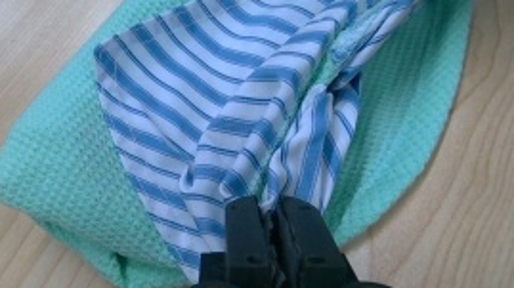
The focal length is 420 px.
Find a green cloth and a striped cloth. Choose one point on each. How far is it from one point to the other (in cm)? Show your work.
Green cloth: at (56, 176), depth ≈ 12.8 cm
Striped cloth: at (230, 77), depth ≈ 13.8 cm
Difference in the image plane ≈ 6.4 cm
Depth difference = 13.8 - 12.8 = 1.0 cm
Distance = √(difference in the image plane² + depth difference²) = √(6.4² + 1.0²) = 6.5 cm
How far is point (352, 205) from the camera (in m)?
0.124
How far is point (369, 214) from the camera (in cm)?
12.5
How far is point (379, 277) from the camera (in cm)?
11.9
